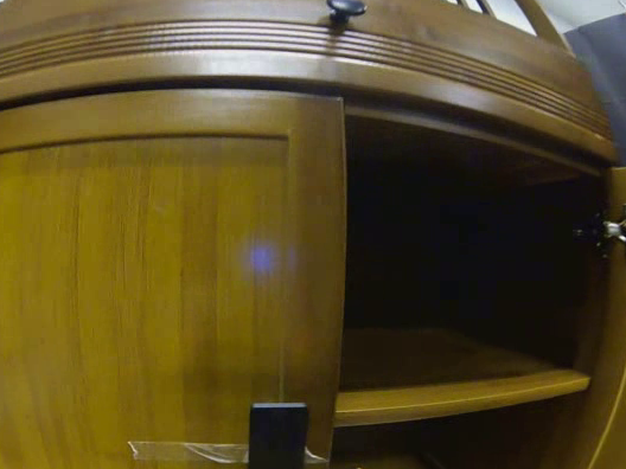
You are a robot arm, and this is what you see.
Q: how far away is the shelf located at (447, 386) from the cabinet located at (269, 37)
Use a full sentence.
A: Measured in 3D, the distance from the cabinet located at (269, 37) to the shelf located at (447, 386) is 30.2 centimeters.
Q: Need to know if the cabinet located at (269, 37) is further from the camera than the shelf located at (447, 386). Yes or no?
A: no
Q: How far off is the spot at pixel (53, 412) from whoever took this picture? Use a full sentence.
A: The estimated depth of the spot at pixel (53, 412) from the camera is 16.7 centimeters.
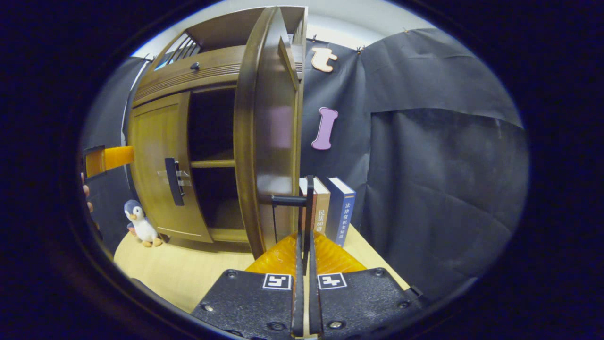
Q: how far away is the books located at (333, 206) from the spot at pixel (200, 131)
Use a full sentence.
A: Measured in 3D, the distance from the spot at pixel (200, 131) to the books located at (333, 206) is 67.1 centimeters.
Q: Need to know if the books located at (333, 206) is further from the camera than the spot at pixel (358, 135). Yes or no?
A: no
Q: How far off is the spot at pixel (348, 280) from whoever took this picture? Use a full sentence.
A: The estimated depth of the spot at pixel (348, 280) from the camera is 5.8 centimeters.
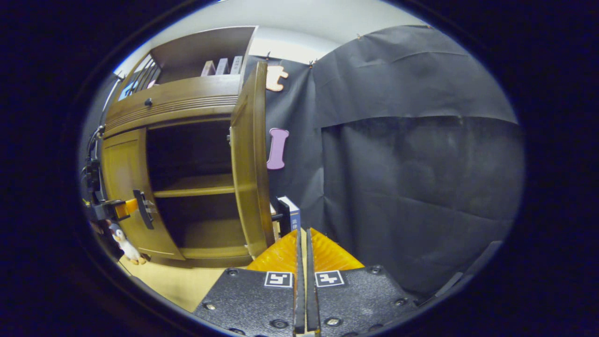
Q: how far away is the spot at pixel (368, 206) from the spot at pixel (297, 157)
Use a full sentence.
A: Measured in 3D, the distance from the spot at pixel (297, 157) to the spot at pixel (368, 206) is 67.9 centimeters.
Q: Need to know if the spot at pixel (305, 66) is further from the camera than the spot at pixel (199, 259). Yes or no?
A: yes
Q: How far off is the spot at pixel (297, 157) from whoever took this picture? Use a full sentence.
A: The estimated depth of the spot at pixel (297, 157) from the camera is 118.8 centimeters.
